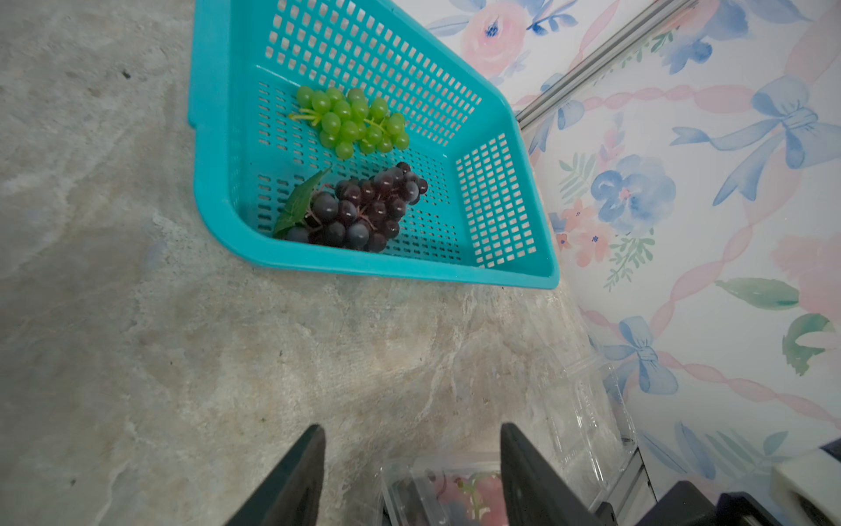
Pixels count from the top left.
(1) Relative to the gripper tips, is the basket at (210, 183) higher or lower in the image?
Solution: higher
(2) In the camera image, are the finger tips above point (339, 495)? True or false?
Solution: true
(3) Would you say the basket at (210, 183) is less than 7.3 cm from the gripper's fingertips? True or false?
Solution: false
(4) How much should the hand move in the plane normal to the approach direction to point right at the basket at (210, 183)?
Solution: 9.1 cm left, 6.1 cm up
